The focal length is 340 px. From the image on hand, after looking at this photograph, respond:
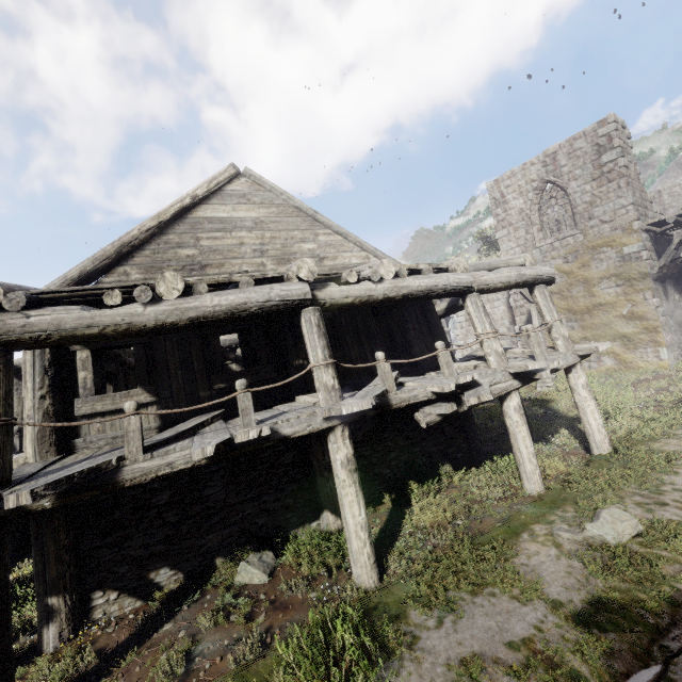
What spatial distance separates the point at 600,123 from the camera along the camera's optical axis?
15.2 meters

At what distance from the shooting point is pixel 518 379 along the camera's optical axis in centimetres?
759

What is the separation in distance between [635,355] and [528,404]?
17.5ft

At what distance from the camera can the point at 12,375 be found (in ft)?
15.0

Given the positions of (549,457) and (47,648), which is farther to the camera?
(549,457)

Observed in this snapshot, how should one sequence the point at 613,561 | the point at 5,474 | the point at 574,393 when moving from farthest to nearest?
the point at 574,393 → the point at 613,561 → the point at 5,474

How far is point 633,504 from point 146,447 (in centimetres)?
804

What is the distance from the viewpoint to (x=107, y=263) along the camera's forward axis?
727 cm

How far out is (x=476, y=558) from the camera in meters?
5.37

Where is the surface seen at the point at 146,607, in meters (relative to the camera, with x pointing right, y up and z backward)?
(-3.42, -4.69, -5.99)

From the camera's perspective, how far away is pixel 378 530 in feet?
23.1

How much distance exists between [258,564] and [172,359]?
4336 millimetres

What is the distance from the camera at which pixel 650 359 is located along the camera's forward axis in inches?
583

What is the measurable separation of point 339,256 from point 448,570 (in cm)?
741

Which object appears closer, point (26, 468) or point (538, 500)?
point (26, 468)

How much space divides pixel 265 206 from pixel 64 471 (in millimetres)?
7042

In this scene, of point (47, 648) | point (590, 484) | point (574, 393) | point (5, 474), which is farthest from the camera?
point (574, 393)

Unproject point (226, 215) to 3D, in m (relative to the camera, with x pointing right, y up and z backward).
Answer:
(-2.83, 3.09, -8.42)

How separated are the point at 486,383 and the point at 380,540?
3.82m

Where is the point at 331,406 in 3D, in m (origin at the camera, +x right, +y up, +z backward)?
(-0.15, -1.07, -5.59)

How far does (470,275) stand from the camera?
8.07 meters

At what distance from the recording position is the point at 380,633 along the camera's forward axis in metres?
4.27

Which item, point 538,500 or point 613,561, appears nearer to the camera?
point 613,561
